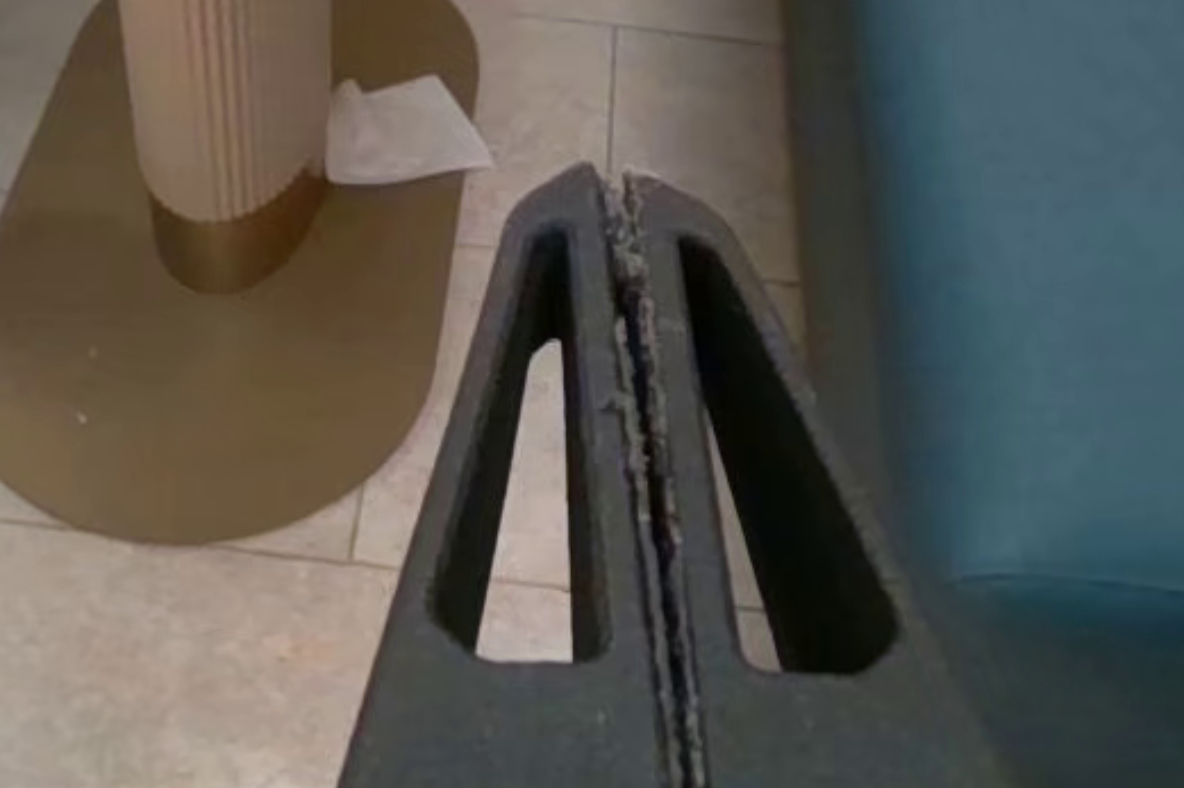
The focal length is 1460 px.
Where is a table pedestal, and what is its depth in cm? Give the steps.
Pixel: (212, 289)
Endpoints: (6, 208), (446, 278)
Span in pixels = √((446 − 6)² + (278 − 208)²) = 446 px
True span ≈ 37.9 cm
Distance from the camera = focal length × true span / span in pixels = 1460 × 37.9 / 446 = 124.1 cm
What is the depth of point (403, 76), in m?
1.348
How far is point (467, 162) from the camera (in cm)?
129.2
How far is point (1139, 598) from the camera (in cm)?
62.2
